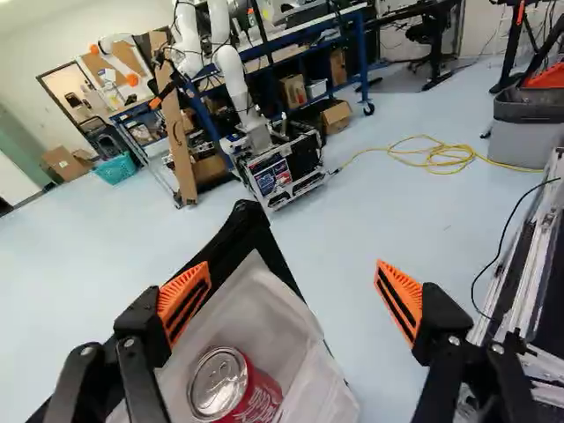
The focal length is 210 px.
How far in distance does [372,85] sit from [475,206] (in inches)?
124.54

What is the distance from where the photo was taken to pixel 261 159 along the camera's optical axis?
1334 mm

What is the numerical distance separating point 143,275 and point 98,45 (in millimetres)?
3903

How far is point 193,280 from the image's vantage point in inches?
6.06

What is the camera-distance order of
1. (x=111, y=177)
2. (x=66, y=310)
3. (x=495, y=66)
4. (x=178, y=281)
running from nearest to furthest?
(x=178, y=281) → (x=66, y=310) → (x=495, y=66) → (x=111, y=177)

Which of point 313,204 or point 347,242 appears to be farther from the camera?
point 313,204

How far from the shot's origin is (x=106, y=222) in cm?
236.4

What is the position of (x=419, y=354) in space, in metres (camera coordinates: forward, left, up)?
(0.119, -0.073, -0.077)

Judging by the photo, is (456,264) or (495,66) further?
(495,66)

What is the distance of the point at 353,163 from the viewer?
5.926 feet

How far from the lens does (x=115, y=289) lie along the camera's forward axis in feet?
4.748

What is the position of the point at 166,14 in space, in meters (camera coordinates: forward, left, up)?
(4.888, 2.990, 4.929)

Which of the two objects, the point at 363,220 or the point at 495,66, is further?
the point at 495,66

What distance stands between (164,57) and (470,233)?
5.831 ft

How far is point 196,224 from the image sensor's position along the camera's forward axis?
5.926 ft

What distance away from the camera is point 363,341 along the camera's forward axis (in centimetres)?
79.5

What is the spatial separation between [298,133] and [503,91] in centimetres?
126.9

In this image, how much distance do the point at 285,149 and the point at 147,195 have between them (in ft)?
7.173

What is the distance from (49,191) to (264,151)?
242.84 inches

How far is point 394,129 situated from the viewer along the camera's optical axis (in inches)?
80.57

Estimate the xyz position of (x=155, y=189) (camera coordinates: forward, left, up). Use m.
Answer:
(2.697, 1.739, 0.385)

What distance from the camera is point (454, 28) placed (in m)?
3.082

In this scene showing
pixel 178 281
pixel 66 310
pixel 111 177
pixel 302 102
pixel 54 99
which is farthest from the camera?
pixel 54 99
